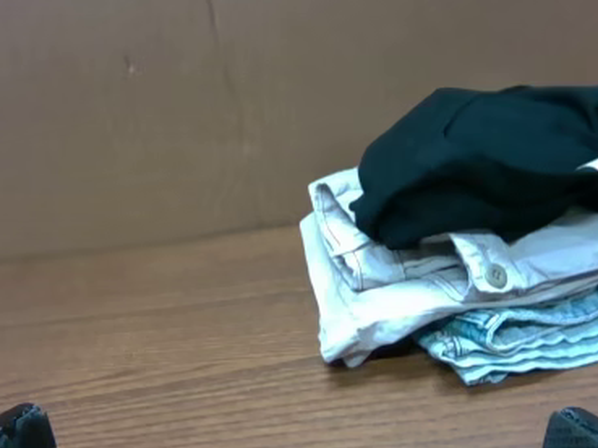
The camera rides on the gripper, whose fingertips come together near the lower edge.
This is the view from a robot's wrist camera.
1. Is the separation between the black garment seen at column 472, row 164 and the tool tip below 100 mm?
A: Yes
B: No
B: No
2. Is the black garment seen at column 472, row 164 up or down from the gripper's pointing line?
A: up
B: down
B: down
